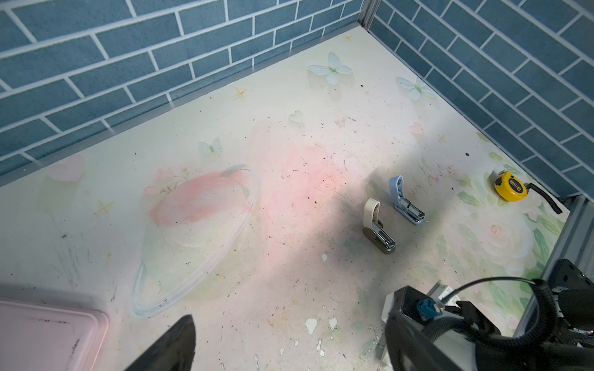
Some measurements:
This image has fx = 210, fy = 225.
Which one is more in the foreground, the blue stapler at column 405, row 202 or the spot at column 355, row 302?

The spot at column 355, row 302.

Compare the depth of the spot at column 429, row 136 and the spot at column 256, row 156. Which is farther?

The spot at column 429, row 136.

Order the spot at column 224, row 282 and the spot at column 185, row 115 by distance to the camera: which is closest?

The spot at column 224, row 282.

Nearer to camera: the spot at column 298, row 305, or the spot at column 294, row 67?

The spot at column 298, row 305.

